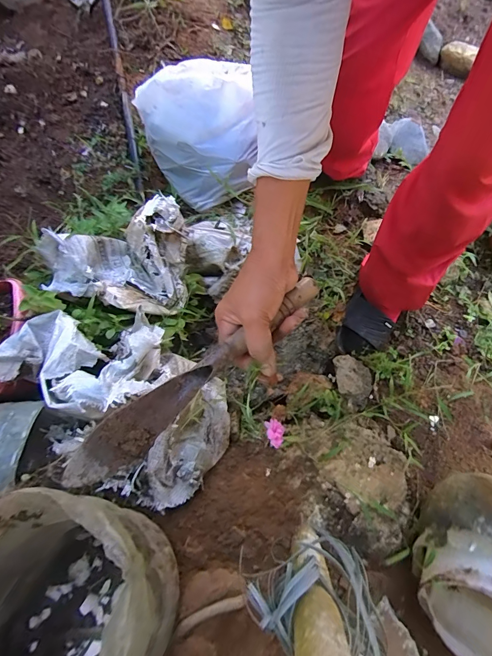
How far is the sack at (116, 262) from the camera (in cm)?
65.6
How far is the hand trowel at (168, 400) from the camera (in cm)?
33.2
